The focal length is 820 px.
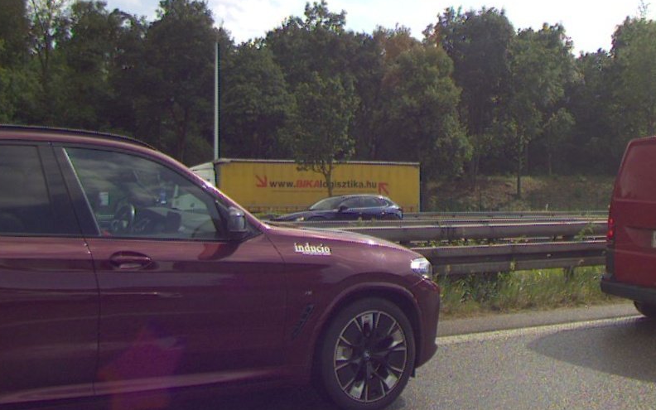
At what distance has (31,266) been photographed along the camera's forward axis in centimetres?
401

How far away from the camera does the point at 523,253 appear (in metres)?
9.85

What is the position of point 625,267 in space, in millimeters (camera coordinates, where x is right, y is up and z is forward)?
(2965, -589, 8216)

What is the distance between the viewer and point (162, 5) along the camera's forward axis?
64.3m

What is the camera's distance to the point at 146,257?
4.28 m

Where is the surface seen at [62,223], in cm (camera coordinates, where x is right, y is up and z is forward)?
(-137, -9, 419)

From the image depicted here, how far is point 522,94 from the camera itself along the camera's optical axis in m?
67.5

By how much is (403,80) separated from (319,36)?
30.1ft

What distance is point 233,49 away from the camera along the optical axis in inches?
2456

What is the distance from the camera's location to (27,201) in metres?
4.32

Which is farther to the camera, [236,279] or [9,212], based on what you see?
[236,279]

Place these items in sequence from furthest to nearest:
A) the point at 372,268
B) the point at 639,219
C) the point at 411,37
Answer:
the point at 411,37, the point at 639,219, the point at 372,268

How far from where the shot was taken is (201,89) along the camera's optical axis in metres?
62.4

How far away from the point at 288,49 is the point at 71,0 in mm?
17643

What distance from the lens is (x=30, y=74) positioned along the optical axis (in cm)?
7149

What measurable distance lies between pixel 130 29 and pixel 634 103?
4548 cm

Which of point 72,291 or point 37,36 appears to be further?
point 37,36

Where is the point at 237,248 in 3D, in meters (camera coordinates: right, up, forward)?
(-0.53, -0.24, 4.71)

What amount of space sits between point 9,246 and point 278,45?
215ft

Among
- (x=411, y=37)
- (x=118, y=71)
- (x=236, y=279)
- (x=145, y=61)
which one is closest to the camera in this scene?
(x=236, y=279)

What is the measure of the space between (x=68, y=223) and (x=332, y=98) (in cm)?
3682

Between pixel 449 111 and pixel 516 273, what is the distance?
53.8m
